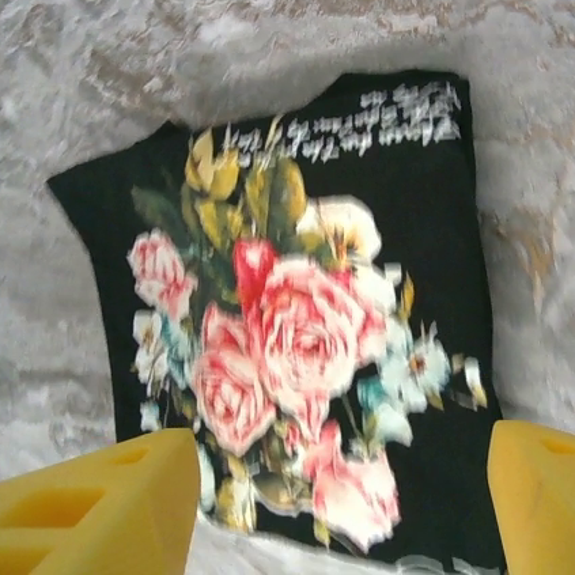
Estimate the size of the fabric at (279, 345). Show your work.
Real size ≈ 21.2 cm
Opposite edges: (257, 119), (299, 541)
Apparent size = √((299 - 257)² + (541 - 119)²) = 424 px
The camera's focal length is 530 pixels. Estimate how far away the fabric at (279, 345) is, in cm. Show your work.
Depth = focal length × real size / apparent size = 530 × 21.2 / 424 = 26.5 cm
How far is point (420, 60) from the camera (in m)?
0.239
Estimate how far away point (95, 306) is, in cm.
38.4
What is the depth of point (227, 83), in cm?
29.4
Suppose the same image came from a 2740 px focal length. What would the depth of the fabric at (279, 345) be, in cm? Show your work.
Depth = focal length × real size / apparent size = 2740 × 21.2 / 424 = 137.0 cm
